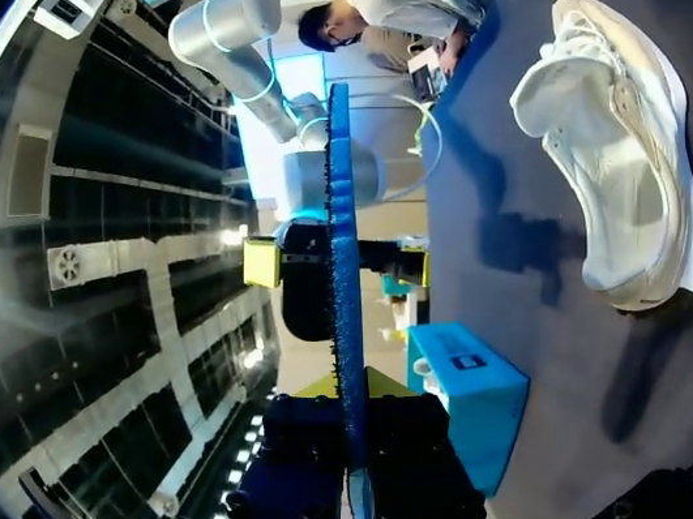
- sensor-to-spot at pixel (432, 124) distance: 0.78 metres.
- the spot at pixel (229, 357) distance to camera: 5.10 metres.
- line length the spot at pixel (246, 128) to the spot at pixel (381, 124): 1.04 metres.
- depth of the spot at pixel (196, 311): 4.40 metres.
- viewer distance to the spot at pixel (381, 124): 2.00 metres.
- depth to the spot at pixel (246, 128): 1.71 metres.
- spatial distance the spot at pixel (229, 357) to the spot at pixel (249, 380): 0.93 metres.
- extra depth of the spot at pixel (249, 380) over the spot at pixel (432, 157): 4.81 metres.
